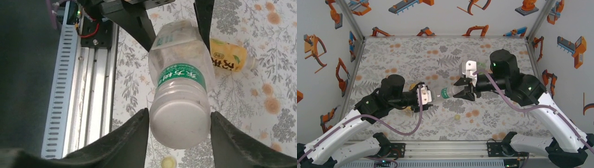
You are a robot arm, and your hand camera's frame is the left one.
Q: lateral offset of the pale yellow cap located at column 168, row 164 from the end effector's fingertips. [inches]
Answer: 1.1 in to the left
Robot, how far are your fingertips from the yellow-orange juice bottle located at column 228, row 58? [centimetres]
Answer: approx. 38.4 cm
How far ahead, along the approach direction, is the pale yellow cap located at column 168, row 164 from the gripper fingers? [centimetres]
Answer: approx. 9.7 cm
